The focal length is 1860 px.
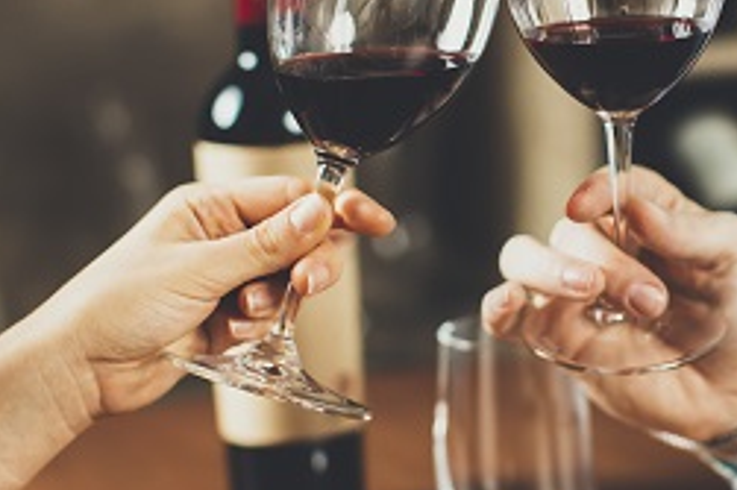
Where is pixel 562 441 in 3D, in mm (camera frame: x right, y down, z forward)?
(117, 119, 1122)

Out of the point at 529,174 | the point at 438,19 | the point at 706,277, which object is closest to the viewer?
the point at 438,19

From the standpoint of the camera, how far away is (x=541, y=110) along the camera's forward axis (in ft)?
7.48

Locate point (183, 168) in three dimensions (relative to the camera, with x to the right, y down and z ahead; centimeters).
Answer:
(-24, -10, 251)

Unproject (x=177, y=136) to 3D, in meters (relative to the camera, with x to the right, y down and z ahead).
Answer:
(-0.25, -0.15, 2.52)

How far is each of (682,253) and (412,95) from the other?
254mm

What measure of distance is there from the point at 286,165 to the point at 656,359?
0.26 m

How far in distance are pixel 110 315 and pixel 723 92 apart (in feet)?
5.54

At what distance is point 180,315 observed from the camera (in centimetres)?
103

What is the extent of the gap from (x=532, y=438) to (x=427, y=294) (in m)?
1.34

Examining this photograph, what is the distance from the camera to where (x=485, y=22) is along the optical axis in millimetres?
1001

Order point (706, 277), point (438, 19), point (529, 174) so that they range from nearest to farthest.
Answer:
1. point (438, 19)
2. point (706, 277)
3. point (529, 174)

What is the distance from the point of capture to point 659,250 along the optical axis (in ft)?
3.81

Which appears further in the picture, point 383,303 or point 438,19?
point 383,303

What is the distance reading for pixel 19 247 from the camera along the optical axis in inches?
97.6

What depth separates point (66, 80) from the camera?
2.44 meters

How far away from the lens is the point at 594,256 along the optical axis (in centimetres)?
113

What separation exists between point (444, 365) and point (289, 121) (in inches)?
7.5

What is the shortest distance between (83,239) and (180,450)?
1048mm

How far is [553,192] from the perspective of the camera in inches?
89.9

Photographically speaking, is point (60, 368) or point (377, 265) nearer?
point (60, 368)

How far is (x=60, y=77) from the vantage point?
2438 millimetres

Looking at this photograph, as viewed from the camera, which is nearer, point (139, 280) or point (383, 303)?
point (139, 280)
